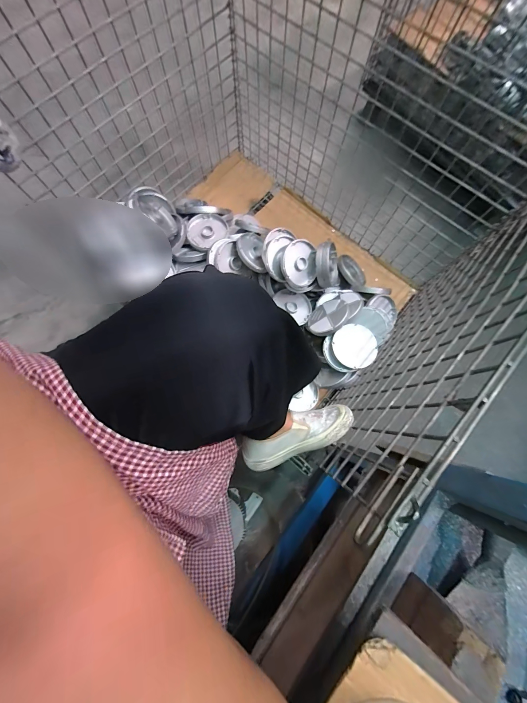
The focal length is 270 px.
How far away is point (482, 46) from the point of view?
0.97 metres

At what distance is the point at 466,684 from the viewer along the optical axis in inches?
9.39

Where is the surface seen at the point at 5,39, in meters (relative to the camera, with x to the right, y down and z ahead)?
(-0.468, -0.565, 0.491)

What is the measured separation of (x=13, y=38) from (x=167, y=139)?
1.451 feet

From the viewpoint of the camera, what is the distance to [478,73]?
3.328ft

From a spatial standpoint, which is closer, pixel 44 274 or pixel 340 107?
pixel 340 107

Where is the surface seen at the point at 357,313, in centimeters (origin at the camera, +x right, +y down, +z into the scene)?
(29.4, -12.0, 84.8)

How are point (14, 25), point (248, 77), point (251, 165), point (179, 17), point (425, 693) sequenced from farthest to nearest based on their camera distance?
1. point (251, 165)
2. point (248, 77)
3. point (179, 17)
4. point (14, 25)
5. point (425, 693)

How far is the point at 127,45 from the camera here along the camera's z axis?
64.2 centimetres

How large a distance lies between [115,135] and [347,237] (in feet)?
2.76

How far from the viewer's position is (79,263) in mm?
1281

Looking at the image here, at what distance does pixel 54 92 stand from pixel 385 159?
2.766 ft

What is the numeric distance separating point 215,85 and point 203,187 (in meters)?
0.31

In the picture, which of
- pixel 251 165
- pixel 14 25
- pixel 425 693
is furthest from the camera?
pixel 251 165

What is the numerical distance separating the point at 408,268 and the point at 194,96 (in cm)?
94.2

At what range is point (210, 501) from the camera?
38.8 cm

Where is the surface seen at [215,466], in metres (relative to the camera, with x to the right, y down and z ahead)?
(-0.062, 0.150, 0.352)

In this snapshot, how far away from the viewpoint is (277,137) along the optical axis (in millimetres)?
1013

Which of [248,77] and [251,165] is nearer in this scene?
[248,77]

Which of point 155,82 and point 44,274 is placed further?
point 44,274

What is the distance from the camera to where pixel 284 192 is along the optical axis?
1153 mm

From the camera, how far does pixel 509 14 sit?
2.928 ft

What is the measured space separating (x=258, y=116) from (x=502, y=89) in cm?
91.3
